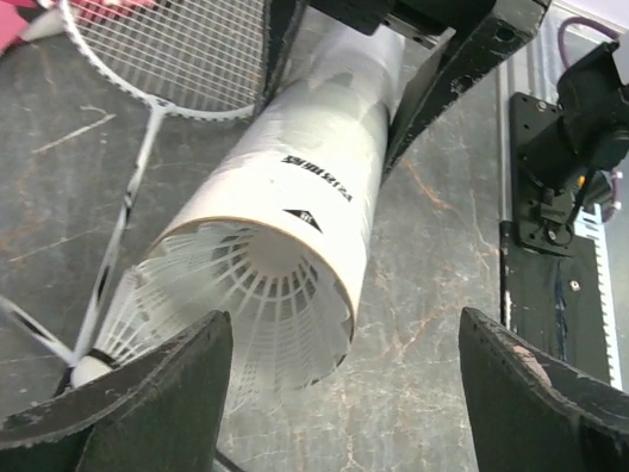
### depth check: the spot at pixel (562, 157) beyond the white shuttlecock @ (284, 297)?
Yes.

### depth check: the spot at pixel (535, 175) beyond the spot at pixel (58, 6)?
Yes.

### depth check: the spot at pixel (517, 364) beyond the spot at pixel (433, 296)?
No.

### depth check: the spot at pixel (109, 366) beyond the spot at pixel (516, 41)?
Yes.

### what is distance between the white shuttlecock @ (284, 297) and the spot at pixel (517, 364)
Approximately 10.7 centimetres.

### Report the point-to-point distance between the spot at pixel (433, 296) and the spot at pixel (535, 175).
Approximately 18.6 centimetres.

